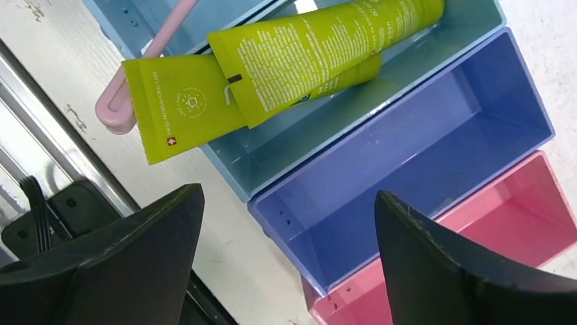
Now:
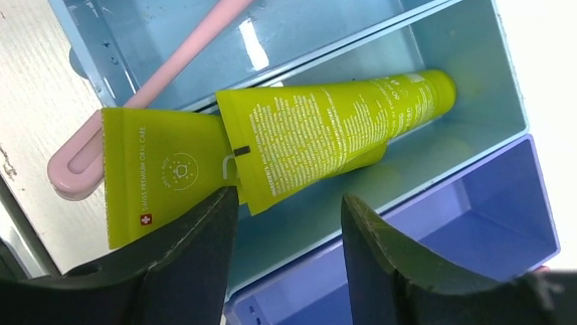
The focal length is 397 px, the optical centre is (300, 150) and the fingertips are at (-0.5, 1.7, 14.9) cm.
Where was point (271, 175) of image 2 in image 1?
[261, 95]
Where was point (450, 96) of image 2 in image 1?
[437, 3]
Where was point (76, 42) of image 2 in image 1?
[97, 15]
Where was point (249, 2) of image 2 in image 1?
out of view
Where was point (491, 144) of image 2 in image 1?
[471, 40]
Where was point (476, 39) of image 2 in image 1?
out of view
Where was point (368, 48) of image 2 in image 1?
out of view
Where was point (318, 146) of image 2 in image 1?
[300, 66]
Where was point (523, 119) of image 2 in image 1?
[498, 14]
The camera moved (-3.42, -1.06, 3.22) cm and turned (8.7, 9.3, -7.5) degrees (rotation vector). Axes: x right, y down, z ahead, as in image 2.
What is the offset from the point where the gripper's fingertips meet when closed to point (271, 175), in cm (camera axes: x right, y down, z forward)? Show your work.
Same point in image 1: (261, 95)
Lens distortion: small
Without the rotation = (261, 95) rotated by (-8.7, -9.3, 7.5) degrees = (199, 146)
Shift in x = 199 - 271 = -72 px
Pixels from centre = 199 - 300 = -101 px
Depth = (focal length · move right - pixels from centre · move ahead) / shift = (397 · (-3.42) - (-101) · 3.22) / (-72) = (-1357.74 - (-325.22)) / (-72) = -1032.52 / (-72) = 14.3 cm
Right of the camera = (x - centre x) · depth / focal length = (271 - 300) · 14.3 / 397 = -1.0 cm
Down from the camera = (y - centre y) · depth / focal length = (175 - 150) · 14.3 / 397 = 0.9 cm
From the fingertips = (right, down, depth) - fingertips = (-1.0, 0.9, 14.3) - (-0.5, 1.7, 14.9) = (-0.5, -0.8, -0.6) cm
Between the fingers? yes
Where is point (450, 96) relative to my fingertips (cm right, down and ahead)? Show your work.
Same point in image 1: (437, 3)
Lens distortion: small
Without the rotation = (437, 3) rotated by (-8.7, -9.3, 7.5) degrees = (377, 86)
Shift in x = 377 - 450 = -73 px
Pixels from centre = 377 - 300 = 77 px
Depth = (focal length · move right - pixels from centre · move ahead) / shift = (397 · (-3.42) - 77 · 3.22) / (-73) = (-1357.74 - 247.94) / (-73) = -1605.68 / (-73) = 22.0 cm
Right of the camera = (x - centre x) · depth / focal length = (450 - 300) · 22.0 / 397 = 8.3 cm
Down from the camera = (y - centre y) · depth / focal length = (96 - 150) · 22.0 / 397 = -3.0 cm
From the fingertips = (right, down, depth) - fingertips = (8.3, -3.0, 22.0) - (-0.5, 1.7, 14.9) = (8.8, -4.7, 7.1) cm
Between the fingers? no
